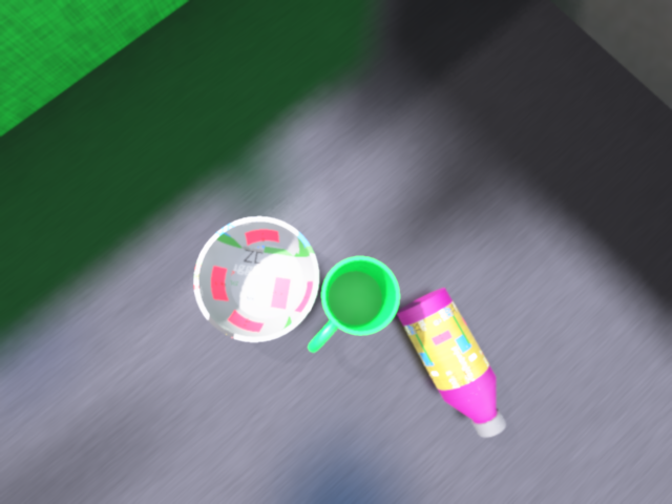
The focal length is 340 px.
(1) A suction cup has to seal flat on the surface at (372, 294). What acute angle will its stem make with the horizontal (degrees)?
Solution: 90°
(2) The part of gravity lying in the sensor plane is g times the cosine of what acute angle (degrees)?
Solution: 81°
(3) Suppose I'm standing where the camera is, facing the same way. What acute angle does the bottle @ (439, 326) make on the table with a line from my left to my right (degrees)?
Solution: 62°
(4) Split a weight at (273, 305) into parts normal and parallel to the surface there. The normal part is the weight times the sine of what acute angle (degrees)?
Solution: 90°
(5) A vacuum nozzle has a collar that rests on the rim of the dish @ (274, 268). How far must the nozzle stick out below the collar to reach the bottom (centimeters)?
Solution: 5.2 centimetres
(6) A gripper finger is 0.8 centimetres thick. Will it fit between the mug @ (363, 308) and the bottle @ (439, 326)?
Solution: Yep
